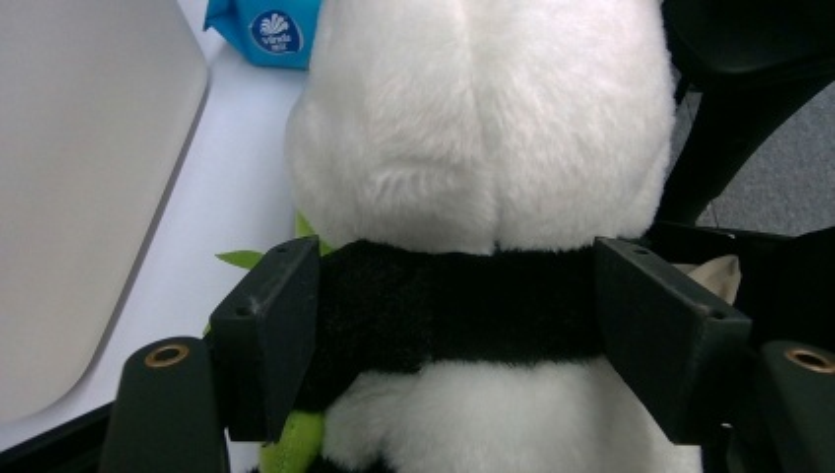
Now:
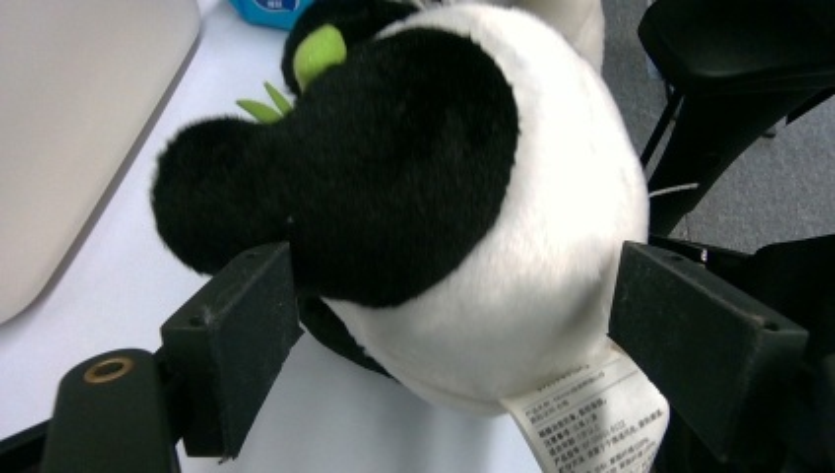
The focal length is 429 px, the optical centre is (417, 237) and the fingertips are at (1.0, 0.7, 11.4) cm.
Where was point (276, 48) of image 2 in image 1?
[285, 88]
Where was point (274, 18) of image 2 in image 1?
[281, 59]
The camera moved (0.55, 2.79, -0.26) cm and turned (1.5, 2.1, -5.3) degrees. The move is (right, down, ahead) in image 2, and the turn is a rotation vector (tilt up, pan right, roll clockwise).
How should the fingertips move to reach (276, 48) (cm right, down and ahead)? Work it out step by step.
In image 1: (285, 88)
Lens distortion: small
Without the rotation = (285, 88) rotated by (-1.5, -2.1, 5.3) degrees = (283, 87)
Parallax in y = 87 - 48 = 39 px
Pixels from centre = 87 - 237 = -150 px
Depth = (focal length * move down - pixels from centre * move ahead) / parallax = (429 * 2.79 - (-150) * (-0.26)) / 39 = (1196.91 - 39) / 39 = 1157.91 / 39 = 29.7 cm
Right of the camera = (x - centre x) * depth / focal length = (276 - 417) * 29.7 / 429 = -9.8 cm
Down from the camera = (y - centre y) * depth / focal length = (48 - 237) * 29.7 / 429 = -13.1 cm
From the fingertips = (right, down, depth) - fingertips = (-9.8, -13.1, 29.7) - (1.0, 0.7, 11.4) = (-10.8, -13.8, 18.3) cm
Would closing now pinch that exact spot? no
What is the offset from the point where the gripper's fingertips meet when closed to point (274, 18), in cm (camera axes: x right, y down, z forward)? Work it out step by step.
In image 1: (281, 59)
Lens distortion: small
Without the rotation = (281, 59) rotated by (-1.5, -2.1, 5.3) degrees = (282, 58)
Parallax in y = 58 - 18 = 40 px
Pixels from centre = 58 - 237 = -179 px
Depth = (focal length * move down - pixels from centre * move ahead) / parallax = (429 * 2.79 - (-179) * (-0.26)) / 40 = (1196.91 - 46.54) / 40 = 1150.37 / 40 = 28.8 cm
Right of the camera = (x - centre x) * depth / focal length = (274 - 417) * 28.8 / 429 = -9.6 cm
Down from the camera = (y - centre y) * depth / focal length = (18 - 237) * 28.8 / 429 = -14.7 cm
From the fingertips = (right, down, depth) - fingertips = (-9.6, -14.7, 28.8) - (1.0, 0.7, 11.4) = (-10.6, -15.4, 17.4) cm
Would closing now pinch that exact spot? no
